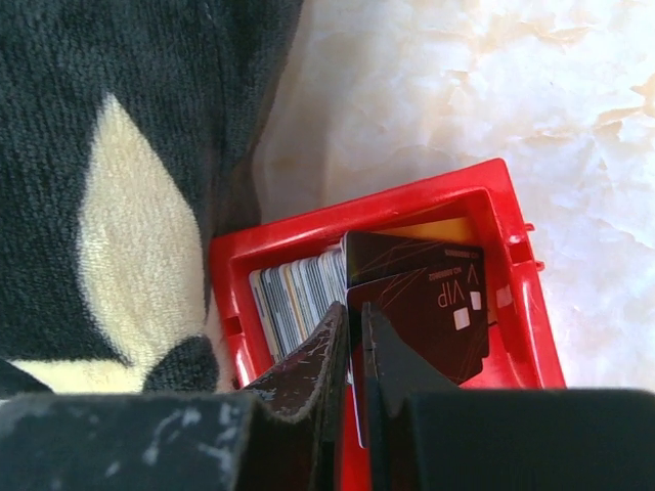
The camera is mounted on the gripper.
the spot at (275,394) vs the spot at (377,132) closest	the spot at (275,394)
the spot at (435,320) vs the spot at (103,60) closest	the spot at (103,60)
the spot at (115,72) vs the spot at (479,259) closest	the spot at (115,72)
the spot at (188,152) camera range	6 inches
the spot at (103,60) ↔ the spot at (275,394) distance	4 inches
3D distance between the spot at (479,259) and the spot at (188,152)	4 inches
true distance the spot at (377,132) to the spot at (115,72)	6 inches
